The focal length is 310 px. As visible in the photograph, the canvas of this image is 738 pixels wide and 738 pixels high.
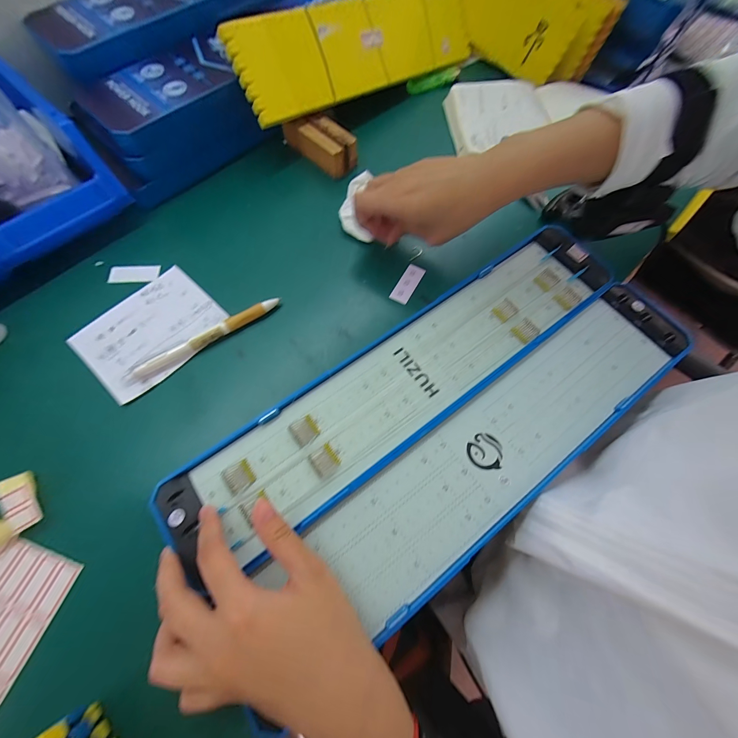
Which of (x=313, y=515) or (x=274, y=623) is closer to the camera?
(x=274, y=623)

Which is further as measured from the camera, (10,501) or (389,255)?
(389,255)

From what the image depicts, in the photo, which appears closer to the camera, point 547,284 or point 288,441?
point 288,441

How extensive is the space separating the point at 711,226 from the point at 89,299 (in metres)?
1.00

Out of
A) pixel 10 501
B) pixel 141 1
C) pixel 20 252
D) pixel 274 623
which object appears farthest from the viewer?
pixel 141 1

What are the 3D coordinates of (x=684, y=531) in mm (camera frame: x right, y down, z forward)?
(173, 89, 170)

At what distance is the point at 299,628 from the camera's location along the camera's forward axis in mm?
170

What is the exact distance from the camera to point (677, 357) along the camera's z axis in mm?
283

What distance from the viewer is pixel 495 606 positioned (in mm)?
261

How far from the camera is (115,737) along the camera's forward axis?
18.7cm

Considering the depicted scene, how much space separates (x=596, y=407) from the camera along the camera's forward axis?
0.876 ft

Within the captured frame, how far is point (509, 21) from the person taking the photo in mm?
483

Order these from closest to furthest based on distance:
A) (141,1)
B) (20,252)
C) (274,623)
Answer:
(274,623)
(20,252)
(141,1)

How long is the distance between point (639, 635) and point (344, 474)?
19.2 cm

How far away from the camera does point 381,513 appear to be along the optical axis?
0.23 m

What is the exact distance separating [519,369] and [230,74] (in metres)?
0.42

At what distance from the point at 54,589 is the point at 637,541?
1.226 ft

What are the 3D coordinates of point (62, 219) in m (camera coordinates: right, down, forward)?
(-0.285, -0.139, 0.288)

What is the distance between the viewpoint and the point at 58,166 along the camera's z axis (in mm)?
308

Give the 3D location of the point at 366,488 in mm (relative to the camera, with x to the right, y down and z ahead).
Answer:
(-2, 92, 239)

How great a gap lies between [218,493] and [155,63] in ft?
1.42

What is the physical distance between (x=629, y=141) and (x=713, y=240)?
0.63m

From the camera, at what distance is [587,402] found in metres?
0.27
